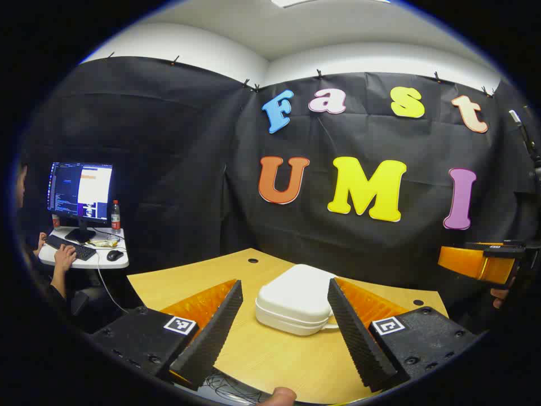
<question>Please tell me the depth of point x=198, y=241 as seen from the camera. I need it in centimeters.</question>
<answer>Looks like 108.2 centimeters.</answer>
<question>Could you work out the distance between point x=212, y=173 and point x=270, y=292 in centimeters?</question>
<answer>roughly 90.7 centimeters</answer>
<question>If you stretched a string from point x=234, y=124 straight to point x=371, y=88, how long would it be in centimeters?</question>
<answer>Looks like 90.5 centimeters.</answer>
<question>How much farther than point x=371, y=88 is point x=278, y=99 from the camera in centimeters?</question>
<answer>Close to 34.4 centimeters.</answer>
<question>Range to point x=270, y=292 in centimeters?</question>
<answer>It's roughly 40.5 centimeters from the lens.</answer>
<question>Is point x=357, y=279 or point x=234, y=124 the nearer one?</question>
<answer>The nearer one is point x=357, y=279.</answer>
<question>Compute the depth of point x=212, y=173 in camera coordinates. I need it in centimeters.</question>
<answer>109.5 centimeters.</answer>
